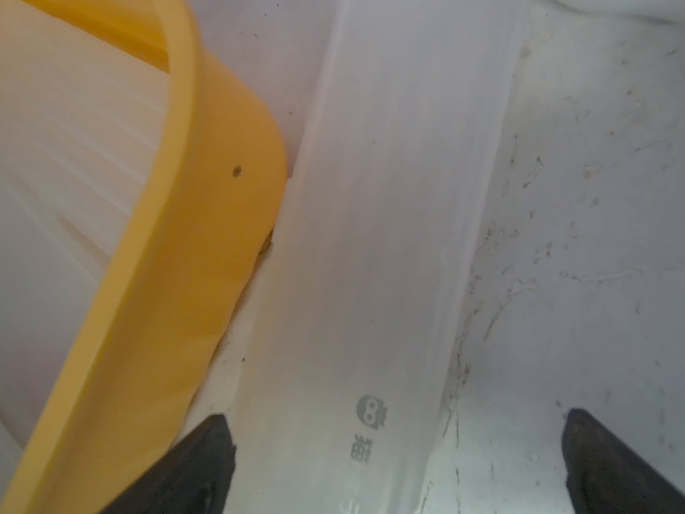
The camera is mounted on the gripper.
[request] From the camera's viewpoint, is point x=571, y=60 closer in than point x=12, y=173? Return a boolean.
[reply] True
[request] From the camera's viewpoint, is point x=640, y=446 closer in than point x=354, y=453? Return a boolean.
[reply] True
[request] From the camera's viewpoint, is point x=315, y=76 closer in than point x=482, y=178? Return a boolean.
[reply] False
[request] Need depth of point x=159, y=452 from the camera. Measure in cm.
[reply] 15.4
